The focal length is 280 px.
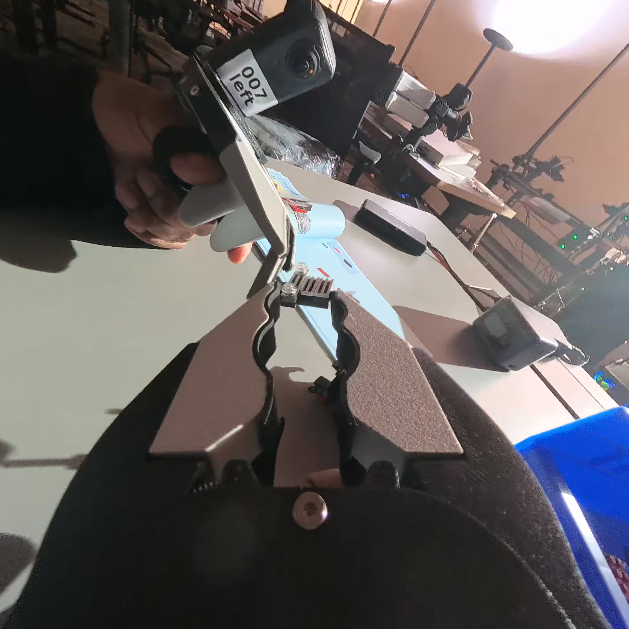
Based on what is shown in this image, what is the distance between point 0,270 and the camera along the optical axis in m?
0.167

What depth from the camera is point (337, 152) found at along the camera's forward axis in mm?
1234

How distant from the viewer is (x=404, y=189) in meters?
1.256

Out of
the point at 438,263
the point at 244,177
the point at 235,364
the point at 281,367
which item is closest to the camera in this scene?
the point at 235,364

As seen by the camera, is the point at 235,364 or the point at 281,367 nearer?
the point at 235,364

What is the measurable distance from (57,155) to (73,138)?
16mm

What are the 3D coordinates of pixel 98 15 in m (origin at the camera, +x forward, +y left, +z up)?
(3.188, 2.443, 3.382)

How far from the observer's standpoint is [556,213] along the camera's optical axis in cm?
221.3

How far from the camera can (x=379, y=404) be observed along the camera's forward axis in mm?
75

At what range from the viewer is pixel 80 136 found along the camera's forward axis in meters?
0.190

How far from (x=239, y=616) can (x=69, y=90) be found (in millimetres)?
278

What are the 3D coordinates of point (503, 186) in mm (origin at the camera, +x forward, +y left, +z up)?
(3064, -2018, 1370)

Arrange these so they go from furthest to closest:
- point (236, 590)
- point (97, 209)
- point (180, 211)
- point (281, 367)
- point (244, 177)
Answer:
point (97, 209) → point (281, 367) → point (180, 211) → point (244, 177) → point (236, 590)

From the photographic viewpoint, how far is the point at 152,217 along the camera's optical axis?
201 mm

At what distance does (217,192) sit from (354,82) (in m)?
1.308

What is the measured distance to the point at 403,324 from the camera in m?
0.326

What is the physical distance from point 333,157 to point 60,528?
1.215m

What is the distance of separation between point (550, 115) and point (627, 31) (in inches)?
28.60

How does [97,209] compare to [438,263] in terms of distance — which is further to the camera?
[438,263]

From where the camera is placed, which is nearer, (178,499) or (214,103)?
(178,499)

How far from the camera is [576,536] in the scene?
165 millimetres

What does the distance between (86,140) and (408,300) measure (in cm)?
34.4

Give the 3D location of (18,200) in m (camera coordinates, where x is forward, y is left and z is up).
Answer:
(0.202, 0.214, 0.083)
